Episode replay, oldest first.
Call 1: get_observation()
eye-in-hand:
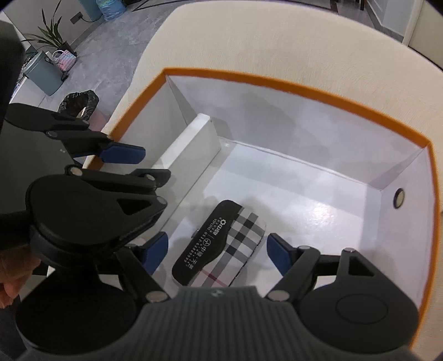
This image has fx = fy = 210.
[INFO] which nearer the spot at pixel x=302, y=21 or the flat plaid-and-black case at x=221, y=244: The flat plaid-and-black case at x=221, y=244.
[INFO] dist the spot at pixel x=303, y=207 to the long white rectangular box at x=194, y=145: 0.137 meters.
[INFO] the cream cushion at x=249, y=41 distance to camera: 0.240 meters.
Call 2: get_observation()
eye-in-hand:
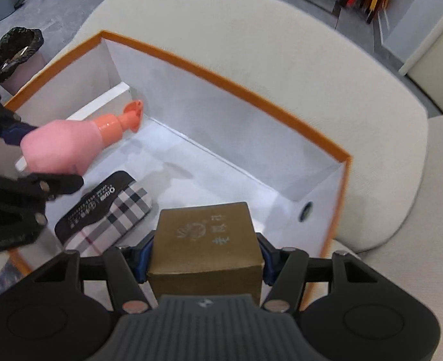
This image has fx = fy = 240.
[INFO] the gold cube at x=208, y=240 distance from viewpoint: 0.114 meters.
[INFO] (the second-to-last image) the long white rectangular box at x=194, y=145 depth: 0.215 meters.
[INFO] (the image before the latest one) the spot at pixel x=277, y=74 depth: 0.227 meters.
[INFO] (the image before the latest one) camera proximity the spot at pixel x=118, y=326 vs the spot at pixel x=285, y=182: The spot at pixel x=118, y=326.
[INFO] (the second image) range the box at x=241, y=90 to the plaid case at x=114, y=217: 0.162 meters.
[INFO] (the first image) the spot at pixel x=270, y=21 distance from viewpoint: 0.235 meters.
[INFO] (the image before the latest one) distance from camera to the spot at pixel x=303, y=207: 0.216 meters.
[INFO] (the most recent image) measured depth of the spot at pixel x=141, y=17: 0.275 meters.
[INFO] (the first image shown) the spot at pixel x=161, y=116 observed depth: 0.212 meters.
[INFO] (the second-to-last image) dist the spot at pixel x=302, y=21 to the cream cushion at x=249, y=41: 0.099 meters.
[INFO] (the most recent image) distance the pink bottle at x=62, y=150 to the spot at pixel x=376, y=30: 2.059 meters.
